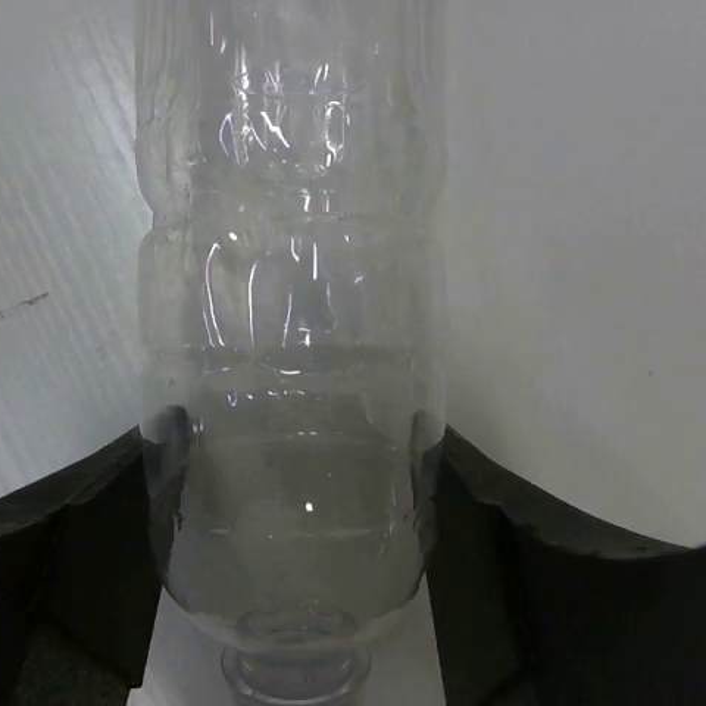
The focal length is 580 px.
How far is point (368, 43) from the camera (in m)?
0.148
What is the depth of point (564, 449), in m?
0.159
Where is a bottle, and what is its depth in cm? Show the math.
Position in the image: (289, 150)
Edges: (145, 354), (438, 350)
Apparent size = √((438 − 145)² + (354 − 350)²) = 293 px
True size ≈ 7.7 cm
Distance = focal length × true size / apparent size = 580 × 7.7 / 293 = 15.2 cm
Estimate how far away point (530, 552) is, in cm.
6.5
